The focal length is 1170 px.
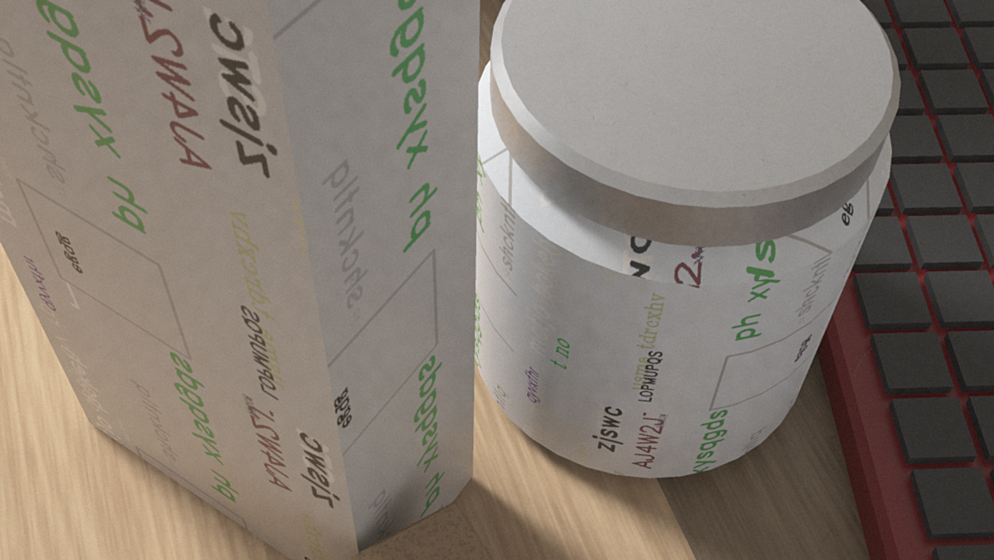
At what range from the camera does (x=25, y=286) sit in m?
0.24

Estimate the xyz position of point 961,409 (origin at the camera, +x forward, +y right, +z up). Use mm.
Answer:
(280, 111, -31)

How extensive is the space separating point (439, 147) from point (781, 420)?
0.465 ft

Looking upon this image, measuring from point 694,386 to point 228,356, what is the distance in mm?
98

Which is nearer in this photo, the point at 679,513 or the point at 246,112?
the point at 246,112

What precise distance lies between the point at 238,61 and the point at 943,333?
21.8cm

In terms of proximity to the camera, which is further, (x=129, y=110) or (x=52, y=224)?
(x=52, y=224)

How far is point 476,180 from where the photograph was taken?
0.20 metres

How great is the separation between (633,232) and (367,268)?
0.190ft

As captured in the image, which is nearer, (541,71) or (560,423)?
(541,71)

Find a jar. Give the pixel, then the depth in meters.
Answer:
(671,216), 0.208 meters

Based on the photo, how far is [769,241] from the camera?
218 mm

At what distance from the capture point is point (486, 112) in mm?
240

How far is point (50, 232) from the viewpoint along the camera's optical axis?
0.21m

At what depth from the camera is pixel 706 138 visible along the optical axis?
21.3 cm

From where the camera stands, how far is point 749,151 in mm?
211

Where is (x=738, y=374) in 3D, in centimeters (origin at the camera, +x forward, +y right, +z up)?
(24.6, 5.1, -2.0)

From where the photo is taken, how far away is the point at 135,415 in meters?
0.26
